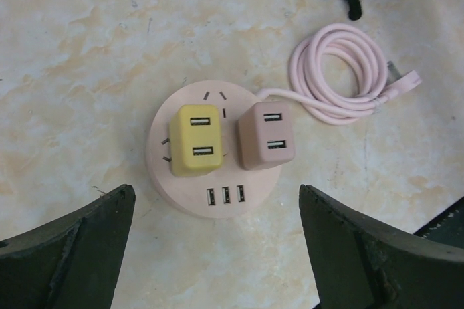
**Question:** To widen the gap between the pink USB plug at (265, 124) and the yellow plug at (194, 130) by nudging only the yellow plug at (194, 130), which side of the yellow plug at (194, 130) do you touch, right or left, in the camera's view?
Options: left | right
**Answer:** right

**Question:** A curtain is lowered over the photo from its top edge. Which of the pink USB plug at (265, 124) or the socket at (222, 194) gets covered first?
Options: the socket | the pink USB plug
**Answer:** the pink USB plug

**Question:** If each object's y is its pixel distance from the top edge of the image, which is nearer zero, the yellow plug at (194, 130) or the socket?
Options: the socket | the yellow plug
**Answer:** the yellow plug

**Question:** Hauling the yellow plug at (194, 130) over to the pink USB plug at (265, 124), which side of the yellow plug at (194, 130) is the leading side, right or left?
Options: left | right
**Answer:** right

